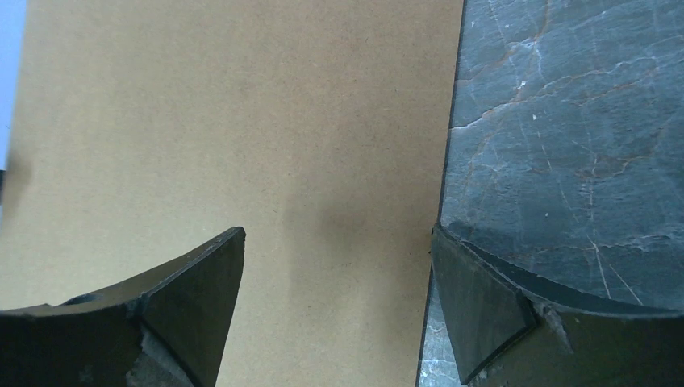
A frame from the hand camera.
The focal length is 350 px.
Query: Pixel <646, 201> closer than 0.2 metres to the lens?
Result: yes
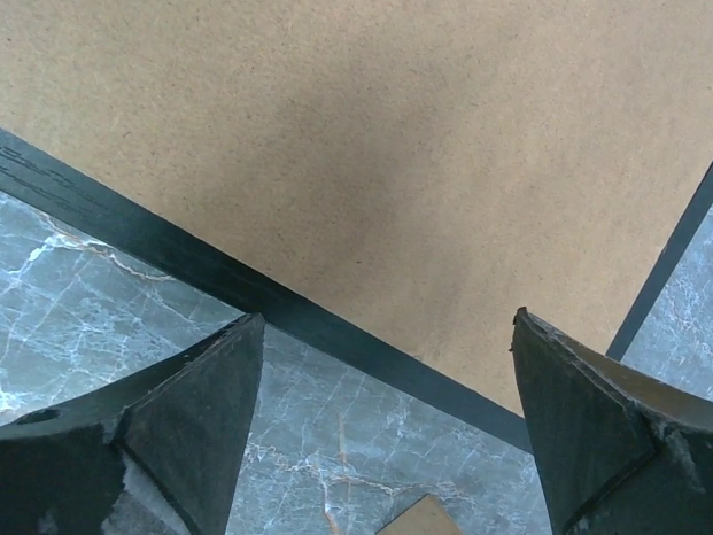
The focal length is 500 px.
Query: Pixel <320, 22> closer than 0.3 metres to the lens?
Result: yes
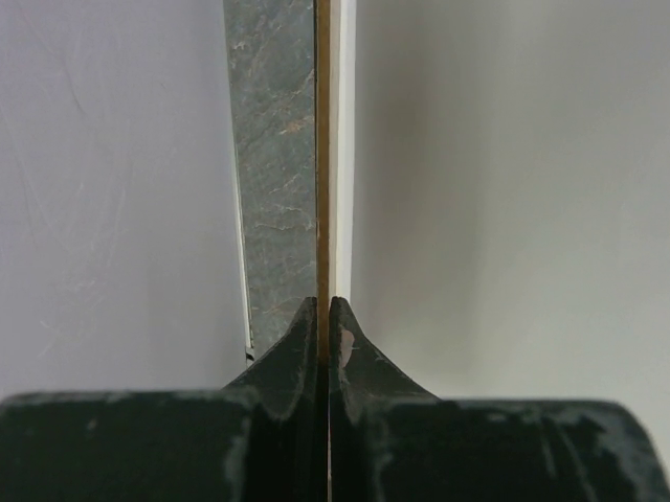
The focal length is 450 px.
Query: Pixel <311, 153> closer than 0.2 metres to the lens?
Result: no
